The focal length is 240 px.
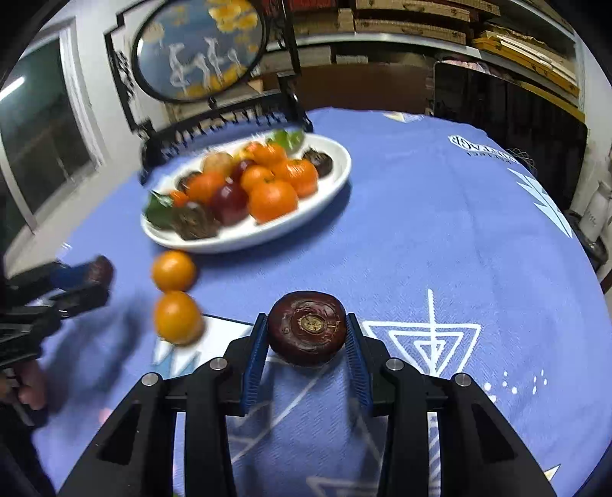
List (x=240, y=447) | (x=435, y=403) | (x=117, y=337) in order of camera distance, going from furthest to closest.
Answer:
(x=117, y=337) → (x=240, y=447) → (x=435, y=403)

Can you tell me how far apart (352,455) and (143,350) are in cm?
17.2

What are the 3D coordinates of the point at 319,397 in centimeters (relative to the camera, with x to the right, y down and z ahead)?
(0.7, 8.0, 12.0)

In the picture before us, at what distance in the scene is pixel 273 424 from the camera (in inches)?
4.37

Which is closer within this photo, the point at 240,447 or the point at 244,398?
the point at 244,398

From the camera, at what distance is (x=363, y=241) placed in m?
0.202

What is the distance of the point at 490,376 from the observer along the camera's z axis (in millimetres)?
104

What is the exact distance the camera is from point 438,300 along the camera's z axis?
5.98 inches

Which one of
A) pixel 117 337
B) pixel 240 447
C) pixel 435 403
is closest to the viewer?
pixel 435 403

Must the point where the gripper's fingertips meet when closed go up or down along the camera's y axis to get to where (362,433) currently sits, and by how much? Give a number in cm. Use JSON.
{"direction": "down", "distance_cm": 5.9}

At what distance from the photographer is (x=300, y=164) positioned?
22.8 centimetres

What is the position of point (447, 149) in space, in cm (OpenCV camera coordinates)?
(23.7, -18.9, 31.6)

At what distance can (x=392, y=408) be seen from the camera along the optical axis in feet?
0.205

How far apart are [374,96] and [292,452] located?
1241 millimetres

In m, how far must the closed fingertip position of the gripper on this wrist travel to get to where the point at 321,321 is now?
0.022

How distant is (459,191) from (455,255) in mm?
114

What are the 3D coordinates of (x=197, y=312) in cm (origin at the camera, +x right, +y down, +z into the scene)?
(-7.8, 3.7, 15.1)

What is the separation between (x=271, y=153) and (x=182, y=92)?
12.87 inches

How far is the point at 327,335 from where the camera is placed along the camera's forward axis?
10.6 cm

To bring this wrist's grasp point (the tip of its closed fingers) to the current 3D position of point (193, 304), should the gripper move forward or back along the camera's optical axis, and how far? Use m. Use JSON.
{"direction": "forward", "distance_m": 0.020}

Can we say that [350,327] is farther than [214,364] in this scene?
Yes

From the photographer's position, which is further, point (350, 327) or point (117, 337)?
point (117, 337)

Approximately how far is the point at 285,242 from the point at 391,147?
0.260 m

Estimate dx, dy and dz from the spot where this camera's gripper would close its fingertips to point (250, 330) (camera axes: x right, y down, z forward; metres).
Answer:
(-0.041, 0.013, 0.028)

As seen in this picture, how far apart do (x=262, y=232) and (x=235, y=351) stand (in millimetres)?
102

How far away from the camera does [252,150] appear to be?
0.303 meters

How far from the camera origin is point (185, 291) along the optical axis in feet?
0.616
